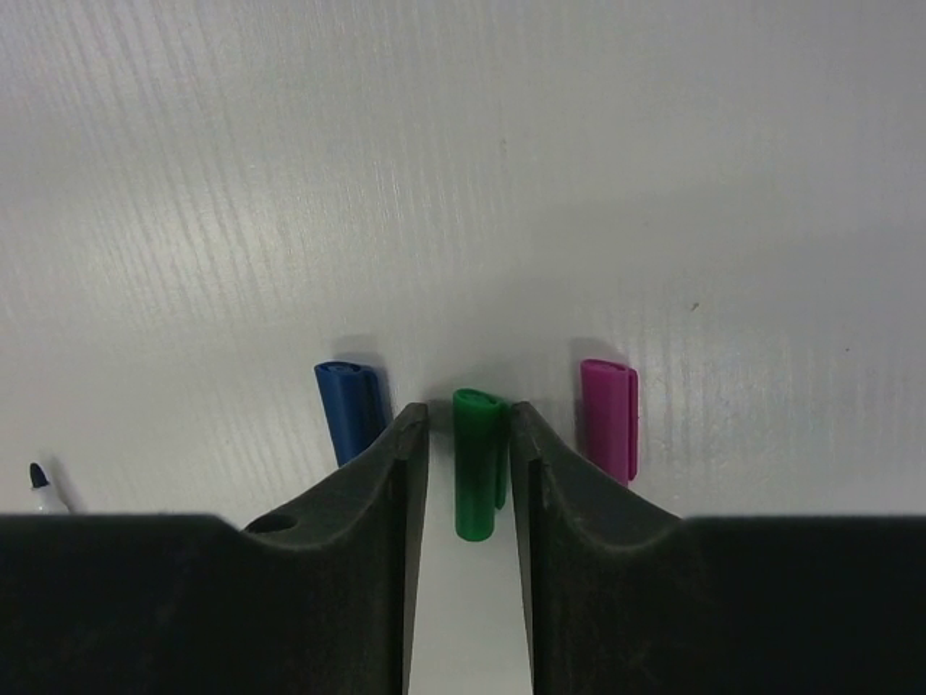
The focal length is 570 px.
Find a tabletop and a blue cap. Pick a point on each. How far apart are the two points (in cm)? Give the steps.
Tabletop: at (434, 144), depth ≈ 13.0 cm
Blue cap: at (347, 409), depth ≈ 14.2 cm
Difference in the image plane ≈ 6.6 cm
Depth difference = 14.2 - 13.0 = 1.2 cm
Distance = √(difference in the image plane² + depth difference²) = √(6.6² + 1.2²) = 6.7 cm
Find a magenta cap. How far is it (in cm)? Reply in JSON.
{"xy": [608, 416], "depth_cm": 14.0}
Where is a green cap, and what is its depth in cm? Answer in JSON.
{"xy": [475, 485], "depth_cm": 14.7}
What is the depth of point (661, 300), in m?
0.139
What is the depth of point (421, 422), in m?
0.127
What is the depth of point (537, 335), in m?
0.143
